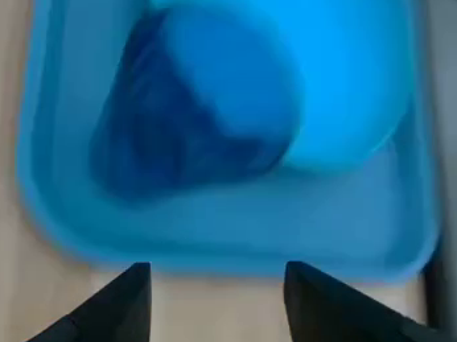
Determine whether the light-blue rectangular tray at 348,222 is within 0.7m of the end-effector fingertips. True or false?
true
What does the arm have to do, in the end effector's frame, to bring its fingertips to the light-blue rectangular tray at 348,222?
0.137m right, 0.087m down and 0.241m forward
